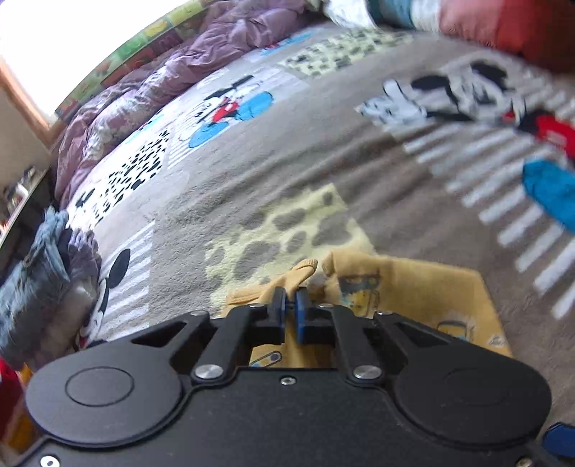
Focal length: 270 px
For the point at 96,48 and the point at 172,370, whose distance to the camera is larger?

the point at 96,48

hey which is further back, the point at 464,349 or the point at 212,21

the point at 212,21

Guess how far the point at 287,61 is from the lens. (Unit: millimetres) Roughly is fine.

589 millimetres

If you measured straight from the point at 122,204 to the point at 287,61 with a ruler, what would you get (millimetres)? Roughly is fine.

520 millimetres

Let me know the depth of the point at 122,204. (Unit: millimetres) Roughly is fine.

467 millimetres

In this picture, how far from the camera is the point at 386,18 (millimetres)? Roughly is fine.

487 millimetres

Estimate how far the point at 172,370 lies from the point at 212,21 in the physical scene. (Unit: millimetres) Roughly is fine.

1491 millimetres

